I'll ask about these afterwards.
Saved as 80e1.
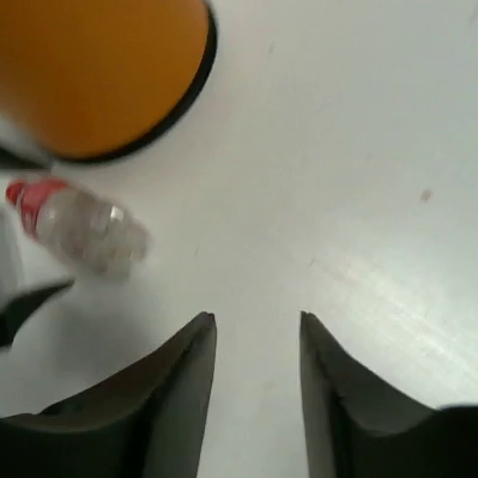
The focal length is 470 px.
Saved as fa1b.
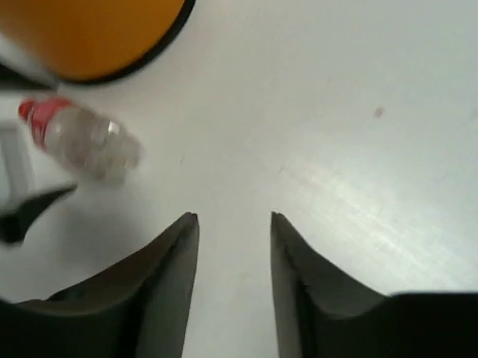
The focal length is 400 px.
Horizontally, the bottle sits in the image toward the left.
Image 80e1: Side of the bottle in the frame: left.
